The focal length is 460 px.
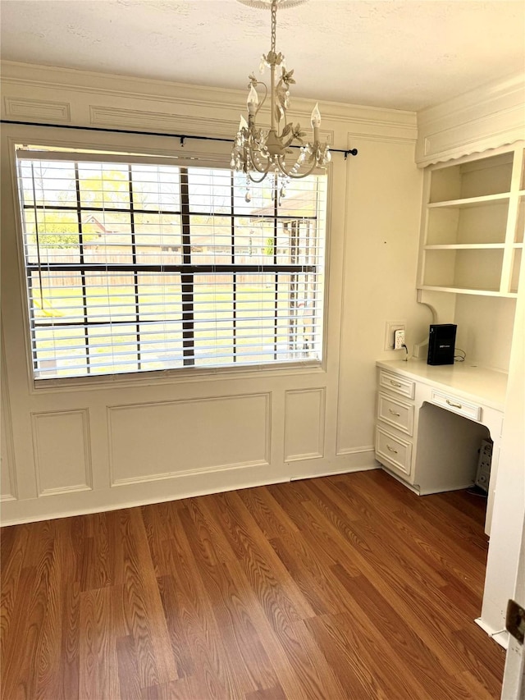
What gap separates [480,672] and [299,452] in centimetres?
181

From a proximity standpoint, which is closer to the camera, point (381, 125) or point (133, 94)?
point (133, 94)

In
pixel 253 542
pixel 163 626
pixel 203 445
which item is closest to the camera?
pixel 163 626

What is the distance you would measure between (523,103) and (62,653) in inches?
138

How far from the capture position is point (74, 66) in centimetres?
254

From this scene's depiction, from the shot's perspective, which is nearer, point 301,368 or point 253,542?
point 253,542

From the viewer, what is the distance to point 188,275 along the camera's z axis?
303 centimetres

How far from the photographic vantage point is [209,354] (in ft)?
10.3

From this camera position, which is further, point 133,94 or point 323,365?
point 323,365

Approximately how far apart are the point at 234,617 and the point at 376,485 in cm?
162

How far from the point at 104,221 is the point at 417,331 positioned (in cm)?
239

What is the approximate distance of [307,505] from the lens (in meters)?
3.13

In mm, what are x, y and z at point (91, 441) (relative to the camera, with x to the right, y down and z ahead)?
(-1091, 581, 2965)

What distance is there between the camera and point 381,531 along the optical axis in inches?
111

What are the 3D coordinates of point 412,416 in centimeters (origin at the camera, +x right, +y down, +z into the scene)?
(103, 46, 321)

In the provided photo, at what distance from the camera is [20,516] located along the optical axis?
287 cm

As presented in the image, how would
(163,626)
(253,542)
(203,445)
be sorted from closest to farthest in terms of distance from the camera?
(163,626), (253,542), (203,445)

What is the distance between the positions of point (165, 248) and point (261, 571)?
1981mm

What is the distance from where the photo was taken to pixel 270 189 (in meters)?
3.10

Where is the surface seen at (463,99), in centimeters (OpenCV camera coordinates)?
(125, -156, 289)

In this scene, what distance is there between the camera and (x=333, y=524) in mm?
2893

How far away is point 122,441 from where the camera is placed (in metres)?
3.04

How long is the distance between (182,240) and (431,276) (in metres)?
1.87
